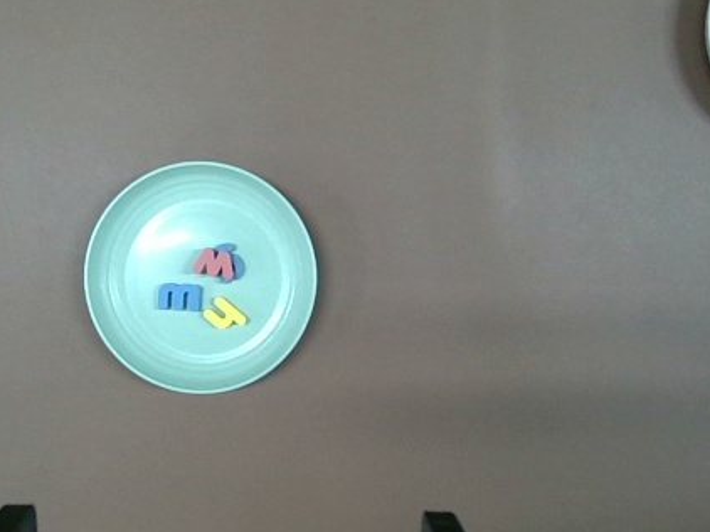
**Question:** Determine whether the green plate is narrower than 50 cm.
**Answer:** yes

